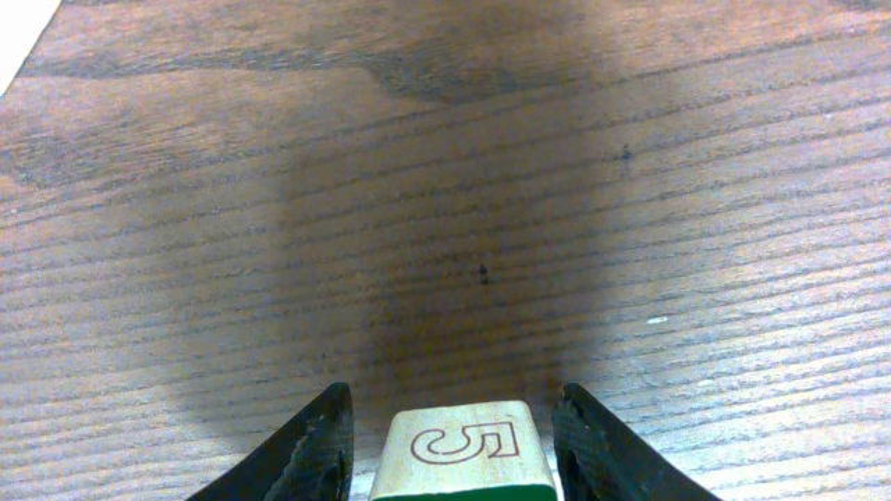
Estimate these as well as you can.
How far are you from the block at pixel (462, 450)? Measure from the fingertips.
16 millimetres
